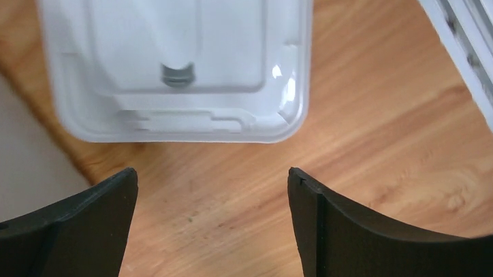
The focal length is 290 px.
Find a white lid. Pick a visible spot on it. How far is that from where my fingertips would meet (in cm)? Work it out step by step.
Where the fingertips would meet: at (212, 175), depth ≈ 14.9 cm
White lid: at (219, 24), depth ≈ 24.6 cm
Forward = object depth - fingertip depth = 24.6 - 14.9 = 9.7 cm
Right of the fingertips ≈ 0.2 cm
Down from the fingertips ≈ -11.4 cm
Straight-line distance = √(forward² + right² + down²) = √(9.7² + 0.2² + (-11.4)²) = 15.0 cm
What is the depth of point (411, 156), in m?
0.26
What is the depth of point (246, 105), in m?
0.26
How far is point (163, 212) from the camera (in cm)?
29.3
